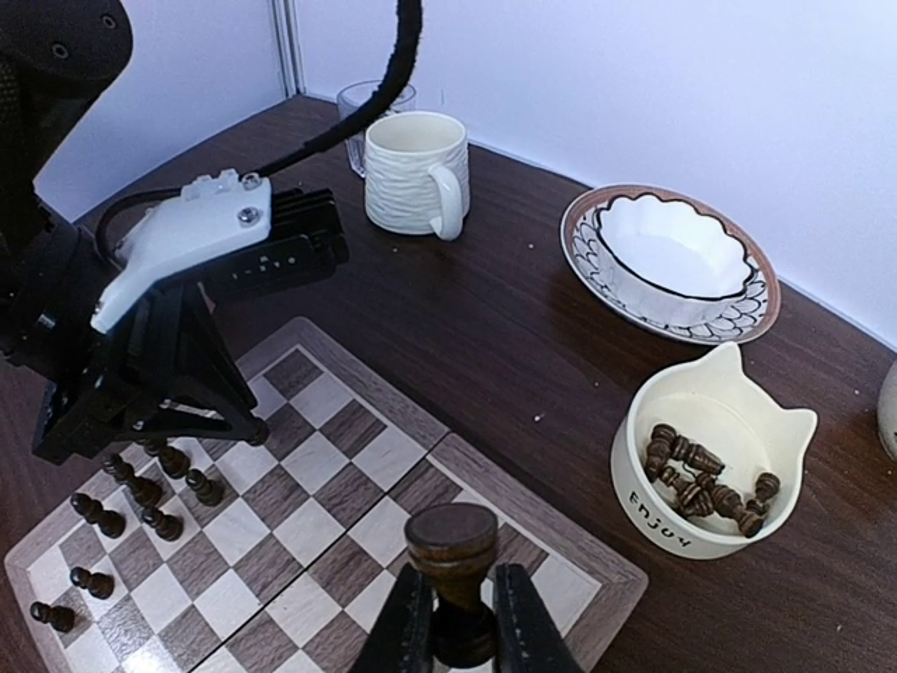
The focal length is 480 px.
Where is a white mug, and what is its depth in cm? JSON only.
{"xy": [425, 192], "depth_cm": 39.5}
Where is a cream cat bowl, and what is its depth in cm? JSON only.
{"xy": [705, 398], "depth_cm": 30.4}
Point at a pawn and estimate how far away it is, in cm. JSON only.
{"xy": [170, 526], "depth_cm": 21.4}
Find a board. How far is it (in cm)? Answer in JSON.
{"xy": [275, 581], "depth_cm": 21.0}
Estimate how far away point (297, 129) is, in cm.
59.1
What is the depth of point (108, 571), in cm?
19.9
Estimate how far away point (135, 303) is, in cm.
14.3
